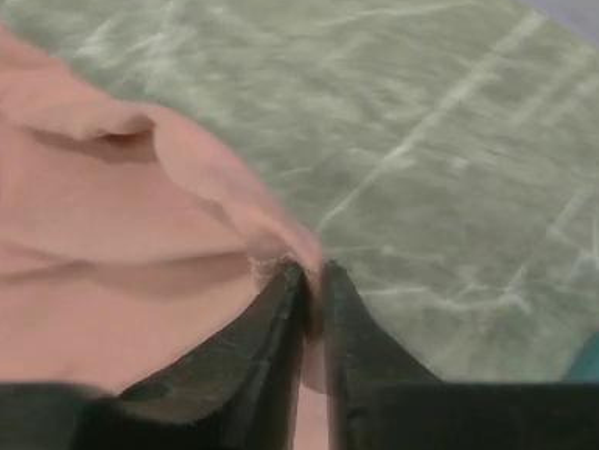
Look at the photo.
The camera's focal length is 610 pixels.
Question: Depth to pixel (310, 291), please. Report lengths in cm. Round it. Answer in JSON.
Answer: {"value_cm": 13}

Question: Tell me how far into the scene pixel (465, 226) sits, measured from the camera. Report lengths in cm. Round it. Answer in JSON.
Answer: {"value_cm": 41}

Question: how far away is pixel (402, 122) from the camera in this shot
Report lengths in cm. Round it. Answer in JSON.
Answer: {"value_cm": 41}

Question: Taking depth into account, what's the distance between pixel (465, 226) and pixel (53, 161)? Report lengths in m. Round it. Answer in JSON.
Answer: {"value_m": 0.27}

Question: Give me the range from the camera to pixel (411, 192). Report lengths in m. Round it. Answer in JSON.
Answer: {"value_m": 0.41}

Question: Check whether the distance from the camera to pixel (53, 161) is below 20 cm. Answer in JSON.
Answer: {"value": false}

